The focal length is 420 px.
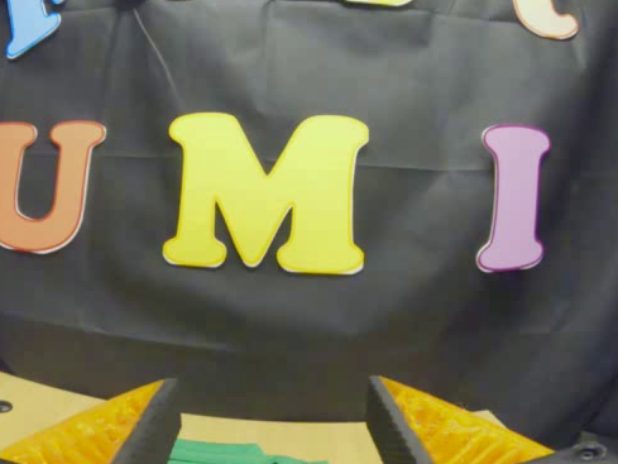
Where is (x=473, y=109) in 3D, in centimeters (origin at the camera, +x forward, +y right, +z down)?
(70.2, 32.2, -26.0)

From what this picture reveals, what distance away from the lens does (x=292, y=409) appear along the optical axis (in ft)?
2.32

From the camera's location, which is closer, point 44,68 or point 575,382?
point 44,68

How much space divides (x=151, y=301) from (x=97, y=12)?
2.266 ft

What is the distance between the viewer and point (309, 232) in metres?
0.69

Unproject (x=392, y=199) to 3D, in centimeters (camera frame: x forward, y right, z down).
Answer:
(69.3, 14.6, -6.3)

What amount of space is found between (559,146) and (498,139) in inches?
5.92

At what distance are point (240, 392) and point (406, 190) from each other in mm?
514

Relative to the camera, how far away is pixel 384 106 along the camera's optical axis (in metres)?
0.70

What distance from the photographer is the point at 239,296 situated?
2.238 feet

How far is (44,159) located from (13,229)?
16.7 centimetres

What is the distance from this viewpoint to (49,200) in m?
0.65

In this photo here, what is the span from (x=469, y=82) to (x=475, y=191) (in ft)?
0.81

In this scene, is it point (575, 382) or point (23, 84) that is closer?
point (23, 84)

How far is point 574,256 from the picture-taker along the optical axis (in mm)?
699

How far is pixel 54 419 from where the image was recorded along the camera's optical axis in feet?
1.80

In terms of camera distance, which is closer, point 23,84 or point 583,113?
point 23,84

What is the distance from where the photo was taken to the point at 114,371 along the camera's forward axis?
676 millimetres

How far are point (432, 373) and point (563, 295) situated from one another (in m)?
0.32

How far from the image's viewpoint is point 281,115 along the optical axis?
0.70 meters

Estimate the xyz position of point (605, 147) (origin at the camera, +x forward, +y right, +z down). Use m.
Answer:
(0.691, 0.658, -0.193)
